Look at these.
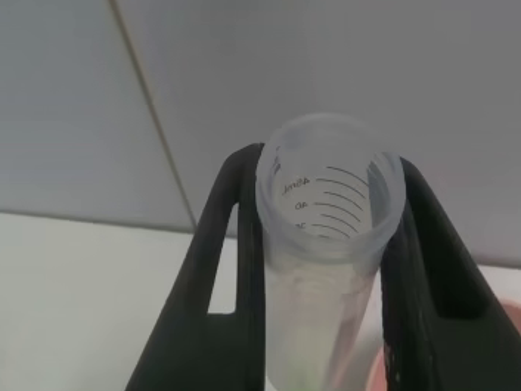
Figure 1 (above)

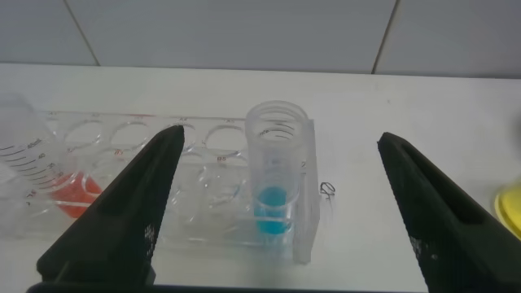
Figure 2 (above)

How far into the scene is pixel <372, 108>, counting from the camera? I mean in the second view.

around 0.314 metres

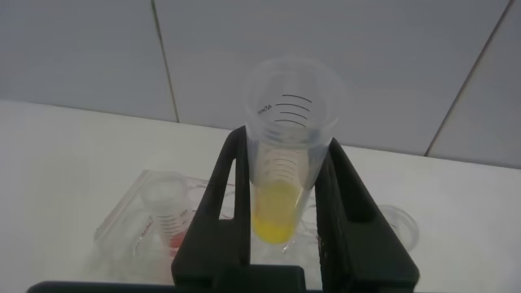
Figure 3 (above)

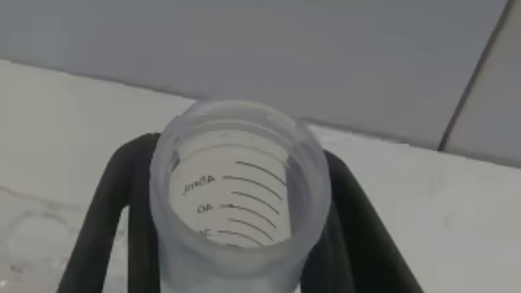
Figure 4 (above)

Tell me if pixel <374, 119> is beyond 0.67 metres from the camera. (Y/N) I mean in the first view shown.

N

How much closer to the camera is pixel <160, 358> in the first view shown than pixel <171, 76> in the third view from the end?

0.293 metres

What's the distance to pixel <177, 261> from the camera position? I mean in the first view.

around 0.408 metres

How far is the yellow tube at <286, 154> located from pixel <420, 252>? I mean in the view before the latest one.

around 0.262 metres

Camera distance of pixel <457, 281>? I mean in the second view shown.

around 0.070 metres

